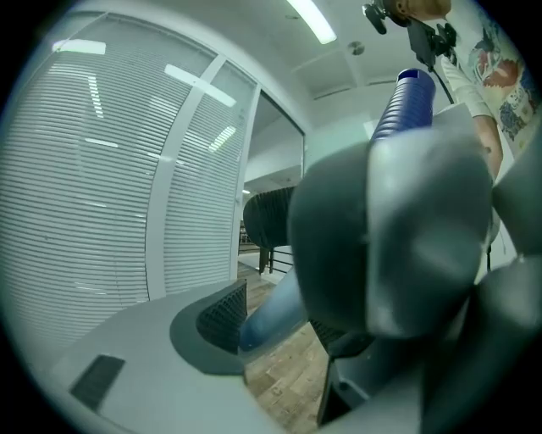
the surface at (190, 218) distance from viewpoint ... 66.7 cm.
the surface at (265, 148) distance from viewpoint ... 315.8 cm.
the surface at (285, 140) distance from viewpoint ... 270.2 cm.
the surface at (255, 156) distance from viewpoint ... 340.2 cm.
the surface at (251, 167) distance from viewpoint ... 347.8 cm.
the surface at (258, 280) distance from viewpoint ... 247.4 cm.
